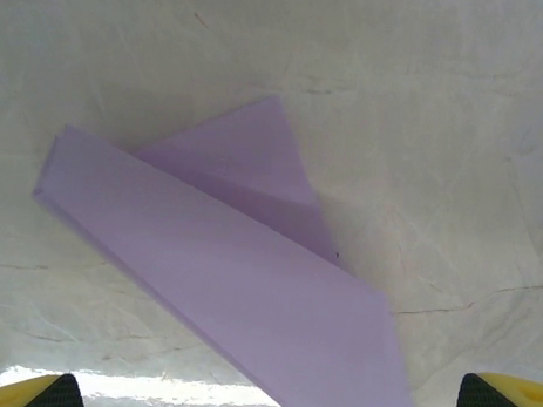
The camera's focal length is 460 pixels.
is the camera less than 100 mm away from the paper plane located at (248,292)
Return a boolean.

false

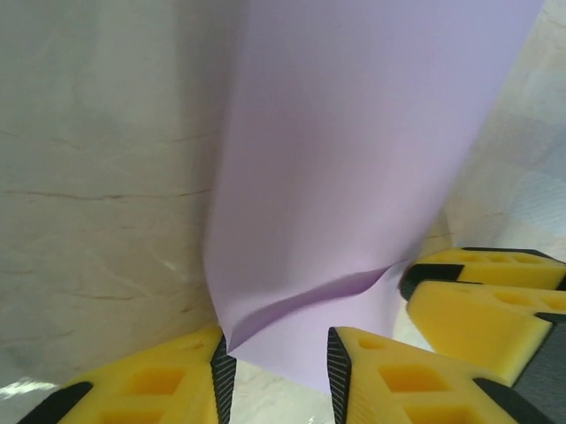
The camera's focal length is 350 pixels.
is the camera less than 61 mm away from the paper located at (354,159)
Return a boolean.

false

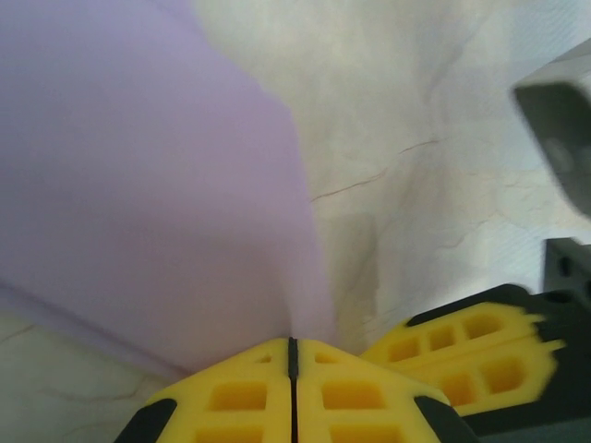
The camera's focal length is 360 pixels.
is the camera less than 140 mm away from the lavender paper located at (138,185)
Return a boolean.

true

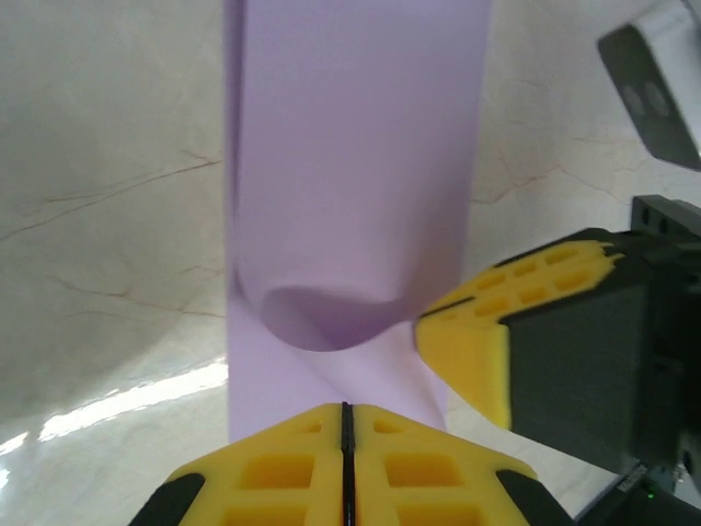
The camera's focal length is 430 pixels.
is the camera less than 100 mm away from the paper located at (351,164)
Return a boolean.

false

